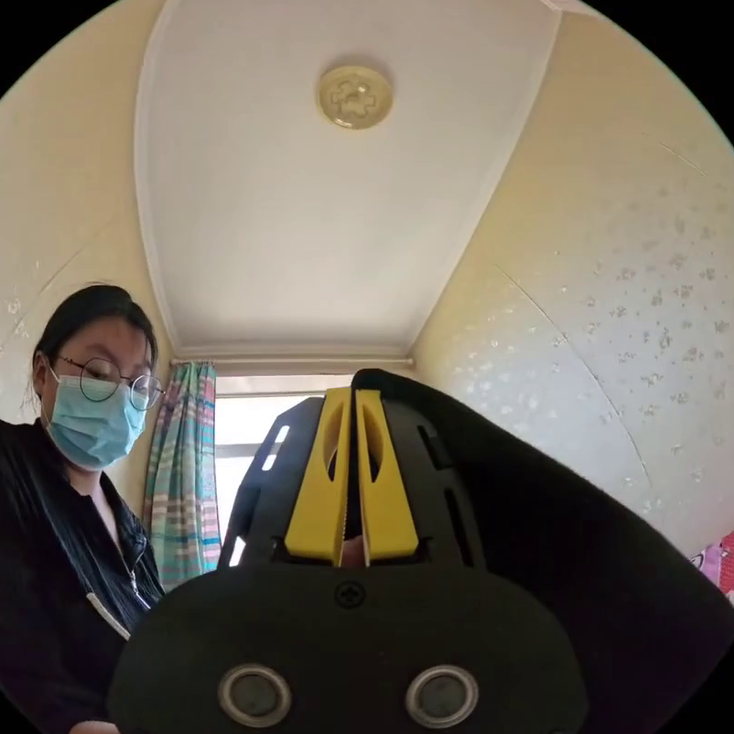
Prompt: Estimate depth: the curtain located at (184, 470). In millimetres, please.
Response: 1178 millimetres

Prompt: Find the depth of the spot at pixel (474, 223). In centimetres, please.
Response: 148 centimetres

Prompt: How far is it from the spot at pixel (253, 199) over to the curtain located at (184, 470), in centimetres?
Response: 159 centimetres

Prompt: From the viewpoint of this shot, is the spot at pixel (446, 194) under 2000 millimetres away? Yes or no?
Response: Yes

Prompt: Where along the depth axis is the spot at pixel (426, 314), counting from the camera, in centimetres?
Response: 215 centimetres

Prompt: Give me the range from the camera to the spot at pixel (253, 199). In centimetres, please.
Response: 116 centimetres

